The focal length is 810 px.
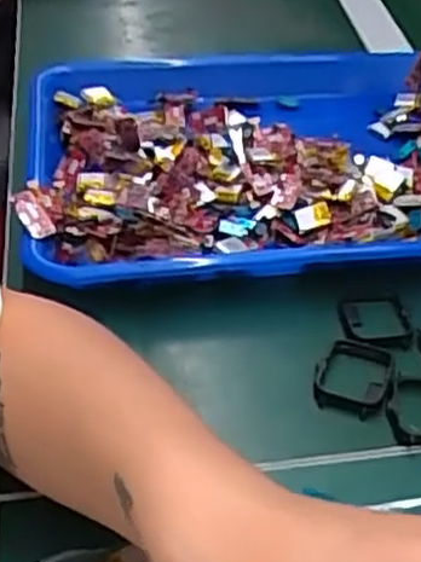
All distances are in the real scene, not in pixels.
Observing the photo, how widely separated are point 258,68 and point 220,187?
160mm

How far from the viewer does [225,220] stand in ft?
1.687

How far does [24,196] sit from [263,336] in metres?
0.163

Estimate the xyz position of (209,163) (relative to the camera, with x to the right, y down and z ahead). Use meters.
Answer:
(0.000, -0.081, 0.582)

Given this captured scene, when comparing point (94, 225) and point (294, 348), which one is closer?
point (294, 348)

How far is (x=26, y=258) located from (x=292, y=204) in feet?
0.545

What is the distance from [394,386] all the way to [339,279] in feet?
0.342

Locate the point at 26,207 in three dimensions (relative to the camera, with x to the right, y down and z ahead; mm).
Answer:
(-106, -41, 489)

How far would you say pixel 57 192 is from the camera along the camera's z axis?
1.701ft

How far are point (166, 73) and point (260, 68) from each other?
84 millimetres

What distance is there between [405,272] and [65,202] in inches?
8.39

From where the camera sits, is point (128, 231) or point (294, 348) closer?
point (294, 348)

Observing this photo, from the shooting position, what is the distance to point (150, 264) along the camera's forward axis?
18.38 inches

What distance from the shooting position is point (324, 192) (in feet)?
1.697

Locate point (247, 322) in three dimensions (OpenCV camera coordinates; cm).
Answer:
(2.2, 2.4, 47.0)

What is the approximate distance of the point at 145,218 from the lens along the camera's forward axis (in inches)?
19.48

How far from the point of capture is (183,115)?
632mm

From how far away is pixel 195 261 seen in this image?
475 mm

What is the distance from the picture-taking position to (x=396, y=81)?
27.20 inches

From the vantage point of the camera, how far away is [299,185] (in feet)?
1.737
